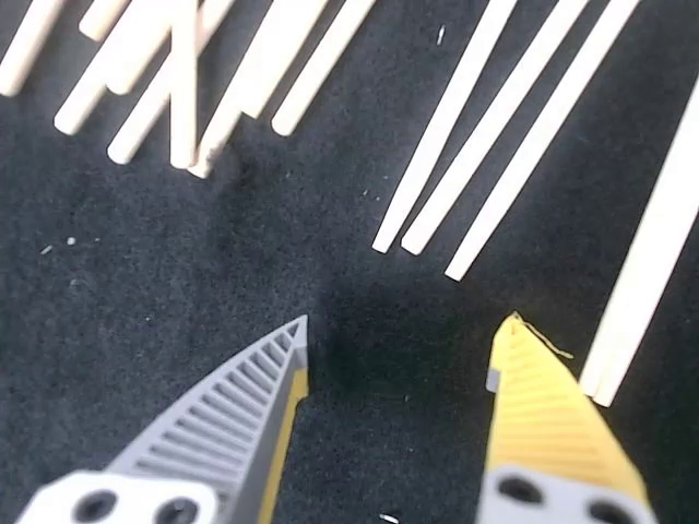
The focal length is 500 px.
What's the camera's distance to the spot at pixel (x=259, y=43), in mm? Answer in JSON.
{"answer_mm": 126}
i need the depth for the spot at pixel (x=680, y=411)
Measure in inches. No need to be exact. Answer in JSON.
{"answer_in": 5}
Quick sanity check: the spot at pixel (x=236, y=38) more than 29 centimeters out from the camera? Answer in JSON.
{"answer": false}
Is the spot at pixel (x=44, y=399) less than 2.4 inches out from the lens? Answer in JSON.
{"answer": false}
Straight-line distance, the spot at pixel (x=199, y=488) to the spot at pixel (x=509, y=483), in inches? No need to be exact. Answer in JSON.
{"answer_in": 2}
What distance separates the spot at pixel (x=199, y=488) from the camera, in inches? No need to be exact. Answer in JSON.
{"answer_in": 3}
